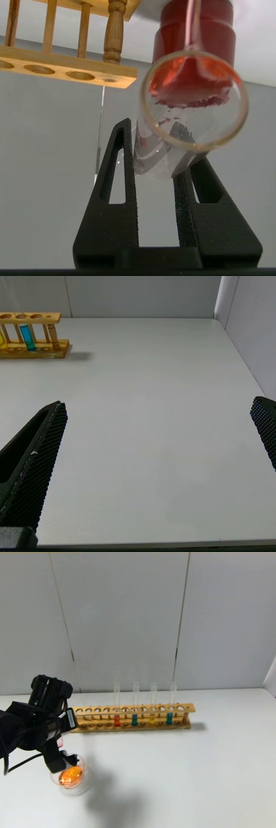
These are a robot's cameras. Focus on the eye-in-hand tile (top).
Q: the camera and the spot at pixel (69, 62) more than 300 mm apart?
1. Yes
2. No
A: 2.
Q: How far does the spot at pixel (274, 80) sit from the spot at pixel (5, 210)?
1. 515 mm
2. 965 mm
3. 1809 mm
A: 1.
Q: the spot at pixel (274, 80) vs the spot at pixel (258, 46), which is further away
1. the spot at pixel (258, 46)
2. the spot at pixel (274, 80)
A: 2.
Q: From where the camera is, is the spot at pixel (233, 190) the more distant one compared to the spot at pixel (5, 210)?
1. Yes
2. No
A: 1.
